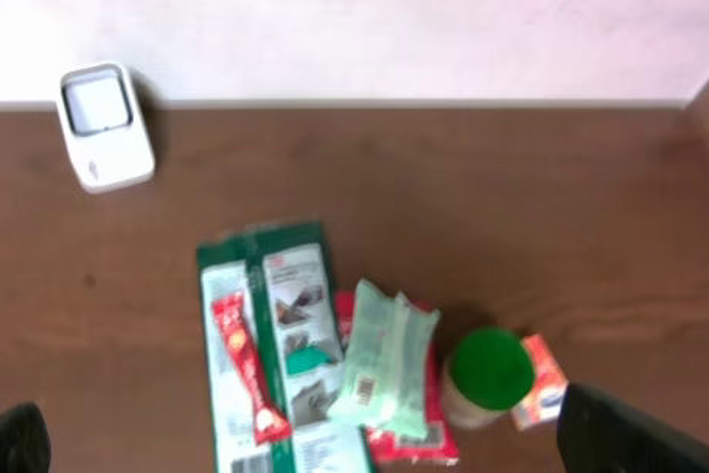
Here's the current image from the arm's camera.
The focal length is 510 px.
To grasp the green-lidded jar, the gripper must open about 3.3 inches.
